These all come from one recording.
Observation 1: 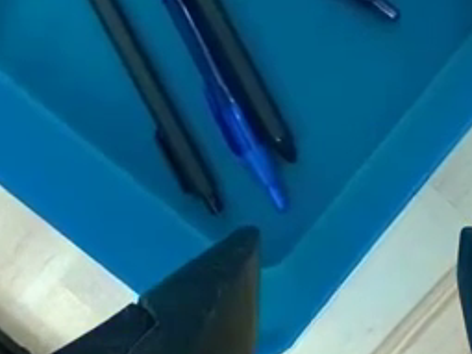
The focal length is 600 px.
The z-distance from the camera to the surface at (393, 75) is 24.6 cm.
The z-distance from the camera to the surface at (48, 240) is 27.3 cm.
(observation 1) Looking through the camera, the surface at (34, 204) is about 20.0 cm away.
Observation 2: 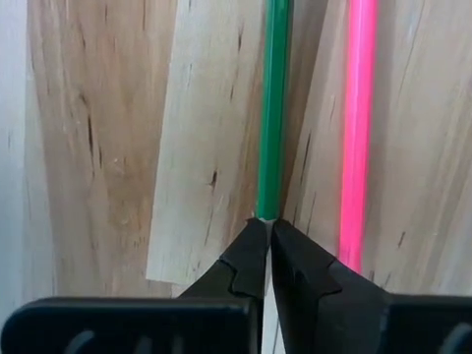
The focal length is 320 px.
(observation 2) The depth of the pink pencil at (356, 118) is 9.7 cm.
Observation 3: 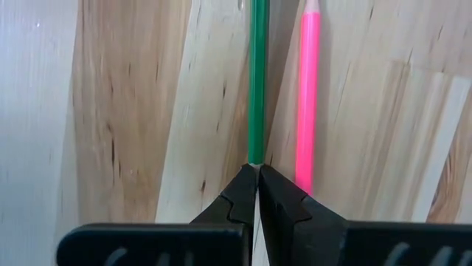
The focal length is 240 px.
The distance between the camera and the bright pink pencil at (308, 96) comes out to 10.2 cm.
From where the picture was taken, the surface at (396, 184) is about 11.4 cm away.
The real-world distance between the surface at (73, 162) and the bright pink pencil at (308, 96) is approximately 10.6 cm.
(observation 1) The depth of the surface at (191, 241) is 26.1 cm.
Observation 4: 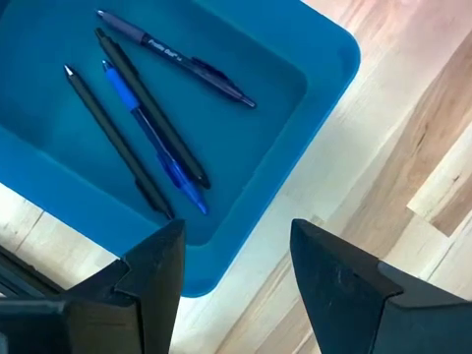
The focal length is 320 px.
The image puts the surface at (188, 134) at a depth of 25.3 cm.
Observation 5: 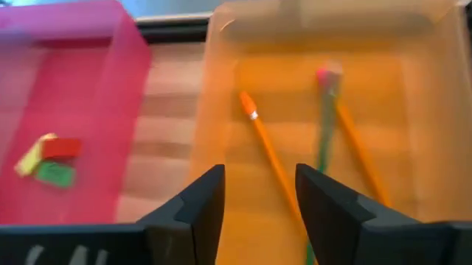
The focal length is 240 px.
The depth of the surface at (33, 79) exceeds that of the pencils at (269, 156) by 9.1 cm.
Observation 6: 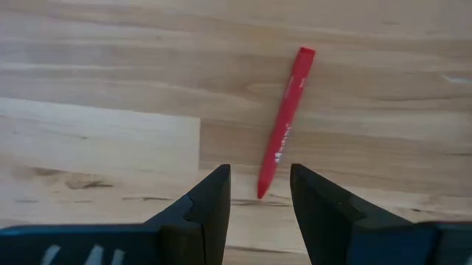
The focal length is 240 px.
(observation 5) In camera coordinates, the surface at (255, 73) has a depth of 25.8 cm.
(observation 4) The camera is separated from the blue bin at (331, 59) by 21.5 cm.
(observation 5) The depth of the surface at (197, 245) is 6.1 cm.
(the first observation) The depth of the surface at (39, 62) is 26.3 cm.
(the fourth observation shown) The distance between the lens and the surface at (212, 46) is 24.9 cm.
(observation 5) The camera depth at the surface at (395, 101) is 22.2 cm.
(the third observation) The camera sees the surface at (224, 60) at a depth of 10.2 cm.
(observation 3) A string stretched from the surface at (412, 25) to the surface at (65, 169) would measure 16.6 cm.
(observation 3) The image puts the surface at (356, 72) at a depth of 10.6 cm.
